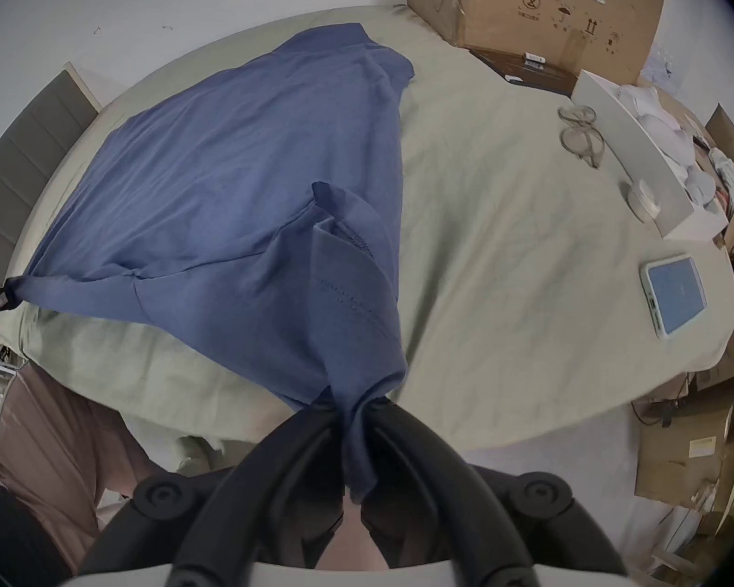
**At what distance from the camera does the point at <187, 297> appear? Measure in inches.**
About 6.6 in

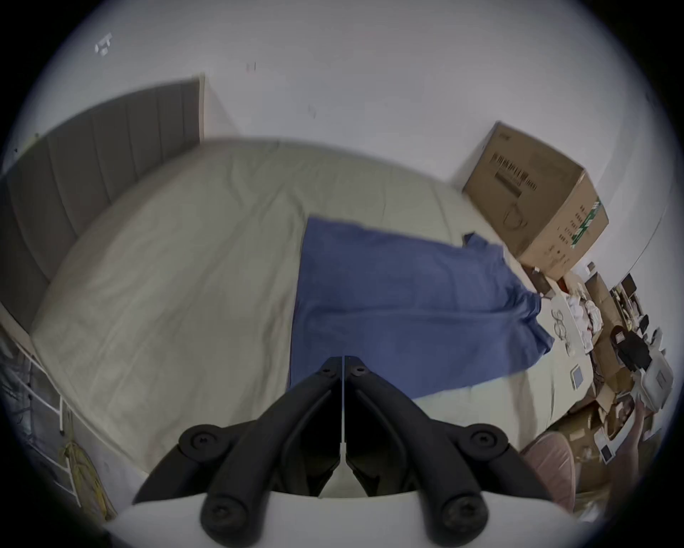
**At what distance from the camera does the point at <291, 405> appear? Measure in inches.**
About 2.6 in

